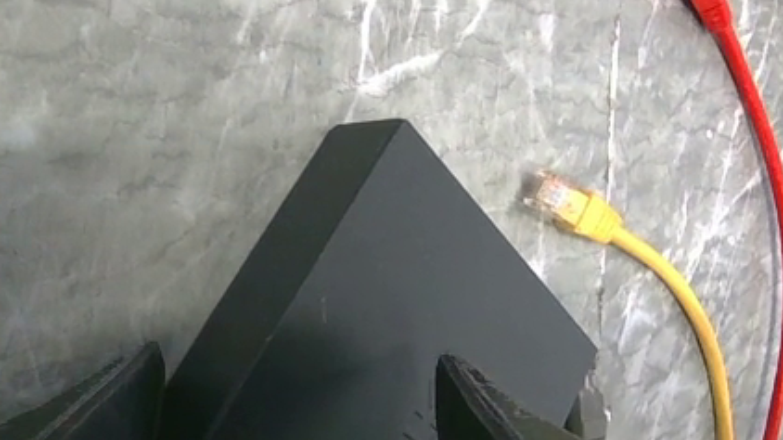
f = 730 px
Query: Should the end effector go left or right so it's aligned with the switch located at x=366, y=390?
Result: right
